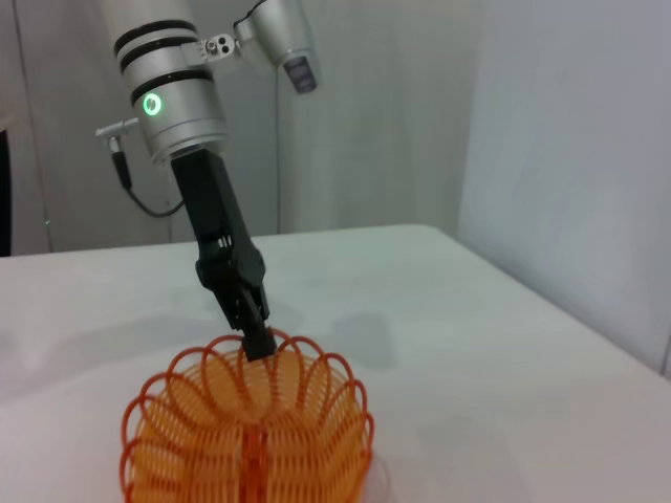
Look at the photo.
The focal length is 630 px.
Identify the one closer to the camera: pixel column 81, row 386 or pixel column 564, row 184.
(A) pixel column 81, row 386 (B) pixel column 564, row 184
Answer:
(A) pixel column 81, row 386
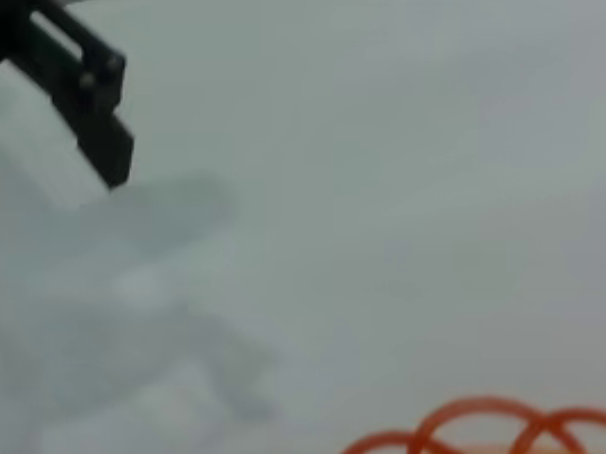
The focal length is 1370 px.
Identify the one closer to the camera: pixel column 53, row 155 or pixel column 189, row 402.
(A) pixel column 189, row 402 (B) pixel column 53, row 155
Answer:
(A) pixel column 189, row 402
